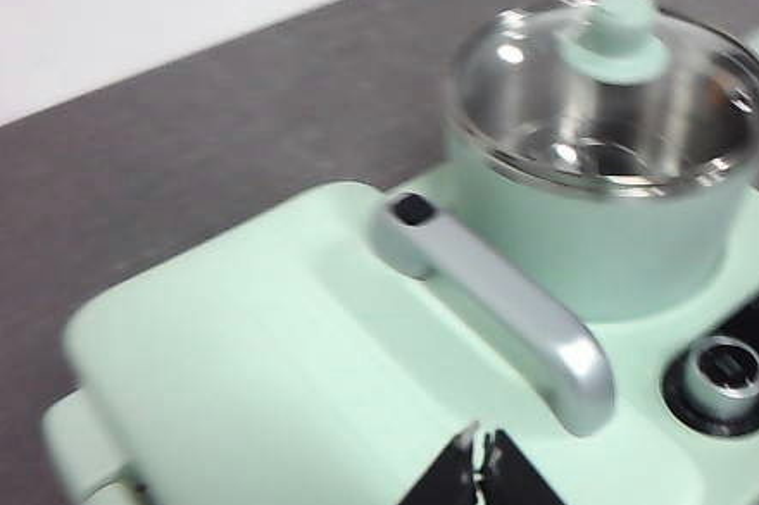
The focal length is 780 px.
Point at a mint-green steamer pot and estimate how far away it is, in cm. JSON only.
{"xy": [611, 190], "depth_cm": 32.9}
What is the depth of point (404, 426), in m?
0.310
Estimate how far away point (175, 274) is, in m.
0.370
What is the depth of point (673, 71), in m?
0.431
